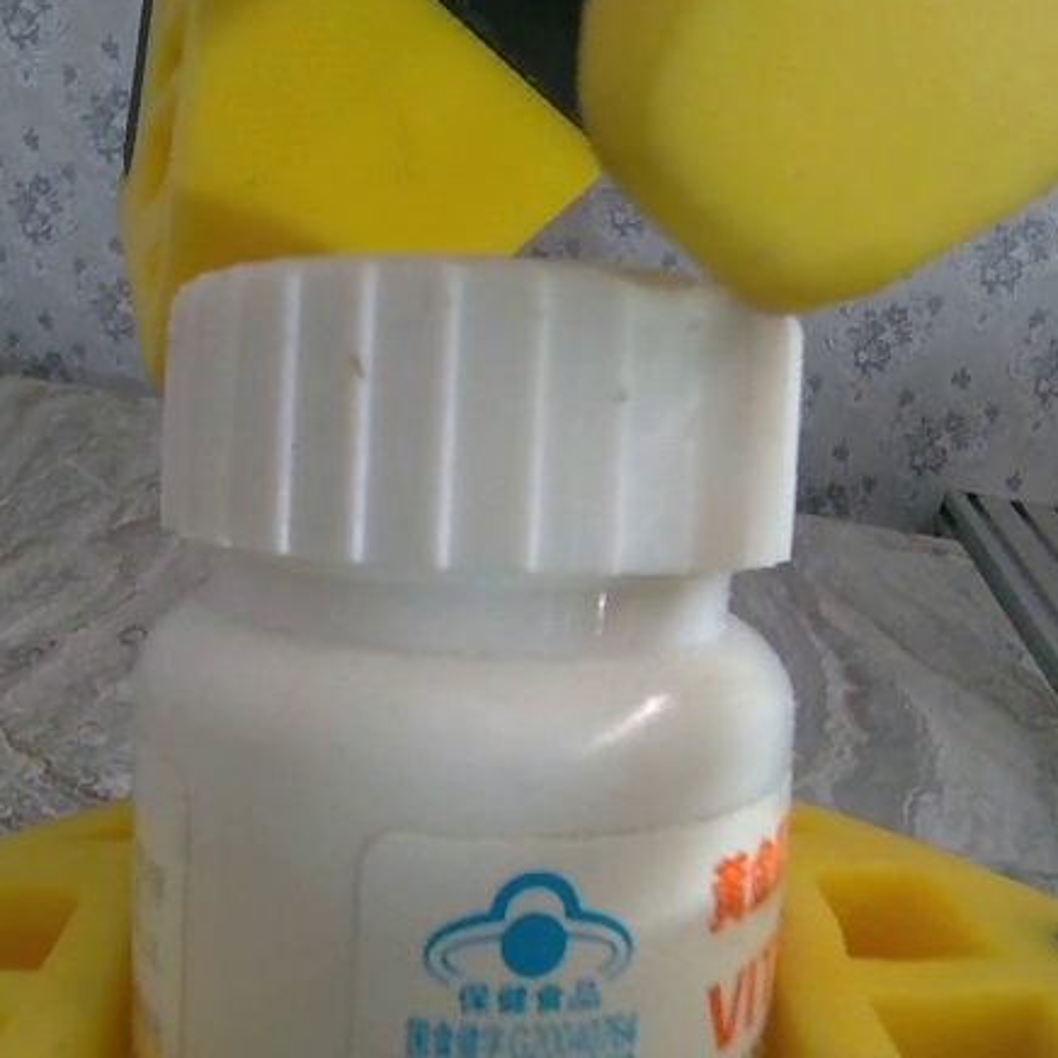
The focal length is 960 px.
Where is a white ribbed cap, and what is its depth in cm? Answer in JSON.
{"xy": [389, 413], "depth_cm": 4.6}
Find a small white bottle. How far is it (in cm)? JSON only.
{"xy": [464, 785], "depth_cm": 4.5}
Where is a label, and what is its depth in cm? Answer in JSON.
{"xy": [610, 947], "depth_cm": 4.7}
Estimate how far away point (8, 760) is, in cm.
35.7
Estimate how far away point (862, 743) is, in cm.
41.8
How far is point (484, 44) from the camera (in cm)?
11.0
